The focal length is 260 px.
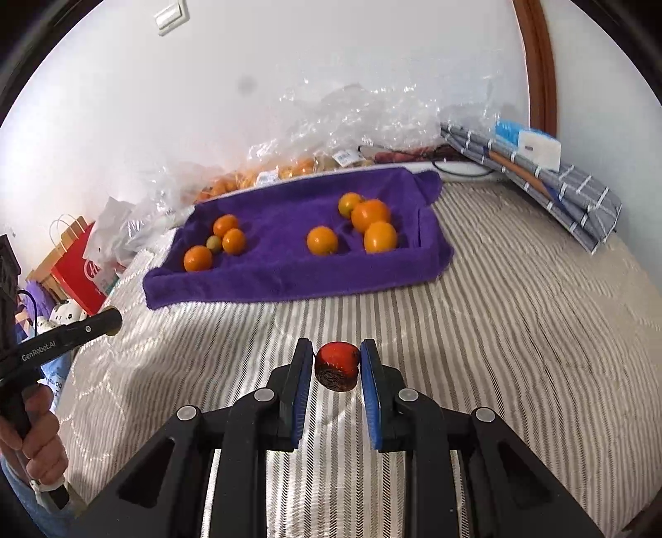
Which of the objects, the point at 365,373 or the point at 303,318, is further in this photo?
the point at 303,318

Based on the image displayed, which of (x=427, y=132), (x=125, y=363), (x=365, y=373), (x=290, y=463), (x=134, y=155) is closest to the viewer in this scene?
(x=365, y=373)

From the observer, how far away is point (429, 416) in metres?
0.067

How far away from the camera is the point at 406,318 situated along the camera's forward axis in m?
0.200

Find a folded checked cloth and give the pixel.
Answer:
(559, 195)

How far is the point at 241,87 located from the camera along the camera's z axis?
0.403 m

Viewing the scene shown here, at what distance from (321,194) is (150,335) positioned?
31.2 centimetres

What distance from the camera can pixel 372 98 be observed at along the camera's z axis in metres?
0.394

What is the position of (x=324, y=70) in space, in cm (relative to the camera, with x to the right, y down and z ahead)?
(-2.3, -42.7, 38.8)

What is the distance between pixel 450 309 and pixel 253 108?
0.539 meters

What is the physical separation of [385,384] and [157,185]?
493 millimetres

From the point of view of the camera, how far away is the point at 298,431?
2.80 inches

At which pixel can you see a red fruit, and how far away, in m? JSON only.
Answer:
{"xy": [337, 360], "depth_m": 0.110}

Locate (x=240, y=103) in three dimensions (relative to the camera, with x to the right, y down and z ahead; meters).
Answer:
(-0.208, -0.387, 0.428)

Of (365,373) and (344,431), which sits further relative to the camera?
(344,431)

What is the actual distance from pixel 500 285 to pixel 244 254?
29.2cm

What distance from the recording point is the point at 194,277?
0.820ft

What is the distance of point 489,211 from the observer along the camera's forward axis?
0.944ft

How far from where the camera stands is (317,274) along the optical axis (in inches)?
8.75
